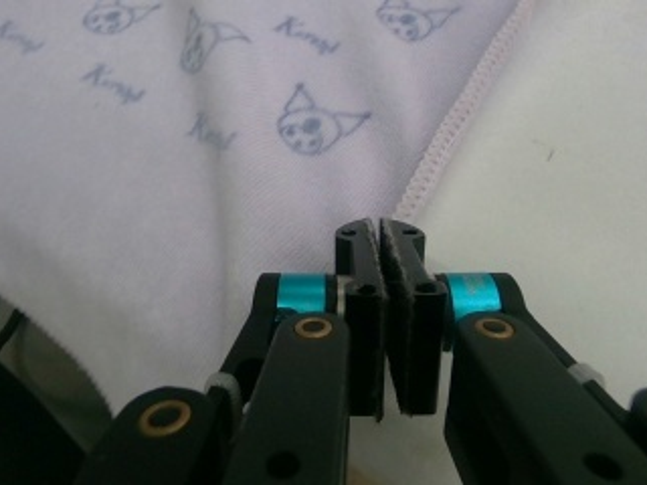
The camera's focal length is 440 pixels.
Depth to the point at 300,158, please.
13.1 cm.
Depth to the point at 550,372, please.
5.8 cm.
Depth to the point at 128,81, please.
15.8 cm.
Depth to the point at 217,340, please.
9.7 cm.
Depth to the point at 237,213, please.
11.2 cm.
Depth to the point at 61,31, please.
17.6 cm.
